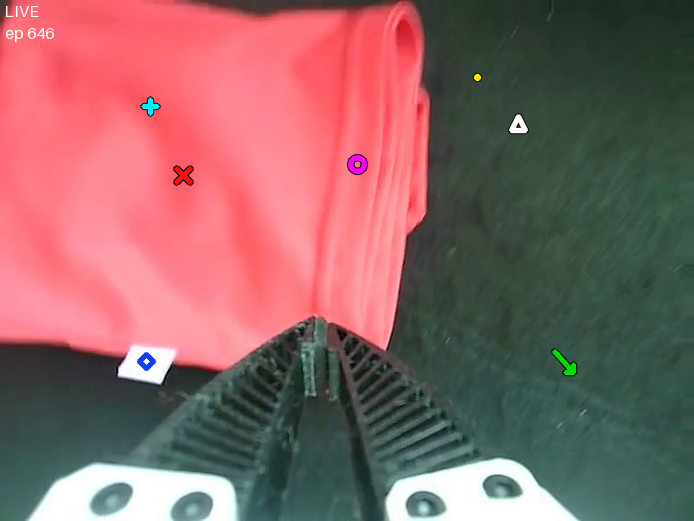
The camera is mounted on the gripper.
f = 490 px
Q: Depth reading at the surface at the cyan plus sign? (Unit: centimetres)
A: I'd estimate 21.7 centimeters.
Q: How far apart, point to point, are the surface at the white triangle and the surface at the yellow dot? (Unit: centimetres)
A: About 2.6 centimeters apart.
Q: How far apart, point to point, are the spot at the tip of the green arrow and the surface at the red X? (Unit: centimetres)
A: I'd say 18.6 centimeters.
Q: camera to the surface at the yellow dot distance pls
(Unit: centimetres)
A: Maybe 20.9 centimeters.
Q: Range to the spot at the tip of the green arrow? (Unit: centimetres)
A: 20.6 centimeters or so.
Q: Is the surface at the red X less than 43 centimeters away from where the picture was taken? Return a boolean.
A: True
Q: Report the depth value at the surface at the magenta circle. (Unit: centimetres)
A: It's 20.8 centimeters away.
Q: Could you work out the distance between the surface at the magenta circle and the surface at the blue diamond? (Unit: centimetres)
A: Somewhere around 12.4 centimeters.
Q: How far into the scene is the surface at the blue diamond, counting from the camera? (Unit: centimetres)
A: Roughly 21.3 centimeters.
